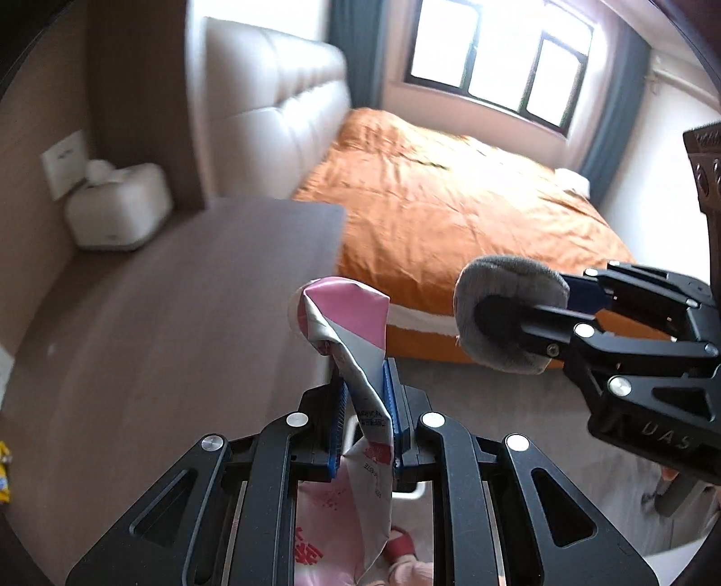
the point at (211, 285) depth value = 10 inches.
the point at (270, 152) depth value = 23 inches.
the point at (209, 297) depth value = 10 inches.
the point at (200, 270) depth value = 11 inches.
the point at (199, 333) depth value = 9 inches.
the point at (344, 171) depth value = 41 inches.
